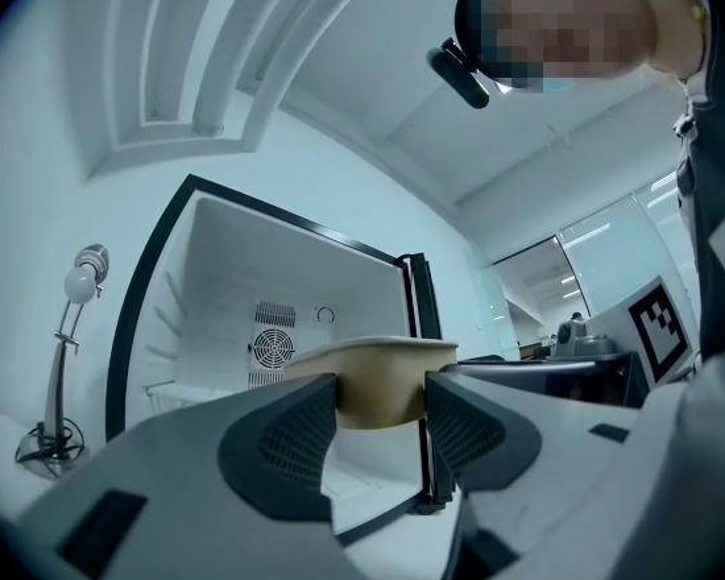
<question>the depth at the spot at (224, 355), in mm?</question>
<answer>Approximately 334 mm.</answer>
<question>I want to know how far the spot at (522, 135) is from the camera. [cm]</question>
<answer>Close to 154.6 cm.</answer>
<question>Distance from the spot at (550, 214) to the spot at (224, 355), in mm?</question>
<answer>Just about 3052 mm.</answer>
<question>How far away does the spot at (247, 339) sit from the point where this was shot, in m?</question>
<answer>Looks like 0.370 m.</answer>
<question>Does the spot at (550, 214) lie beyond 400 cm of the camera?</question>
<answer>no</answer>
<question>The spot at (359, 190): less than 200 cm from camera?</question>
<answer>yes</answer>
